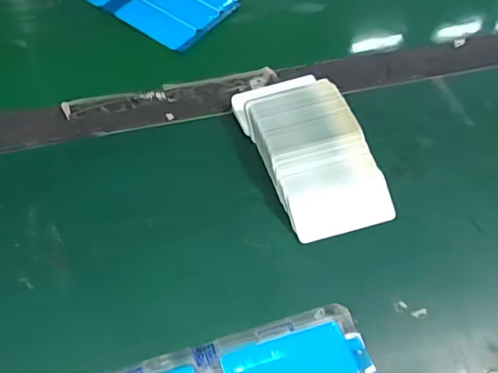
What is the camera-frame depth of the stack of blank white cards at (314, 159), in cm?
39.3
